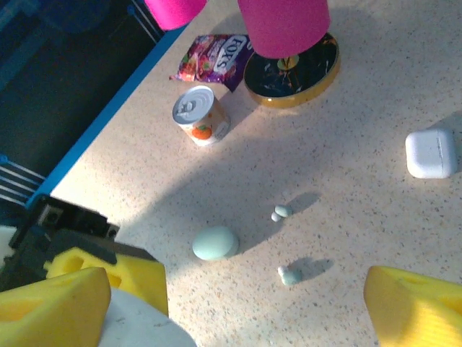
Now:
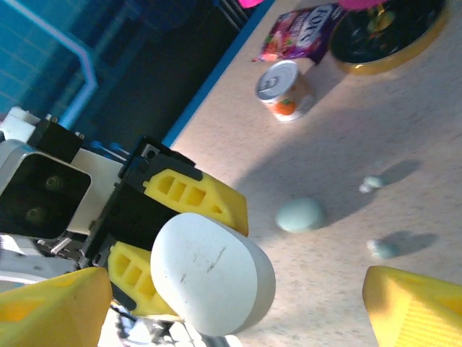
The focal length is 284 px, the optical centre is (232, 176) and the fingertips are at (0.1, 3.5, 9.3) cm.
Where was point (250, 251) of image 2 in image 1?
[172, 340]
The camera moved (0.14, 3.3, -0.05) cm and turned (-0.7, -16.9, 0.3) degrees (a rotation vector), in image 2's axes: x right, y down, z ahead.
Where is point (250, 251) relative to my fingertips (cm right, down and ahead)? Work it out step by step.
Match in image 1: (172, 340)
Lens distortion: small
Corrected for the turn = (172, 340) rotated by (0.7, 16.9, -0.3) degrees = (258, 333)
Parallax in y = 333 - 251 = 82 px
Pixels from centre = 333 - 176 = 157 px
Depth = (focal length × move down - pixels from centre × move ahead) / parallax = (284 × 3.3 - 157 × (-0.05)) / 82 = (937.2 - (-7.85)) / 82 = 945.05 / 82 = 11.5 cm
Right of the camera = (x - centre x) × depth / focal length = (250 - 232) × 11.5 / 284 = 0.7 cm
Down from the camera = (y - centre y) × depth / focal length = (251 - 176) × 11.5 / 284 = 3.0 cm
Offset = (right, down, depth) - fingertips = (0.7, 3.0, 11.5) - (0.1, 3.5, 9.3) = (0.6, -0.5, 2.2) cm
Is that point where the fingertips would close? no
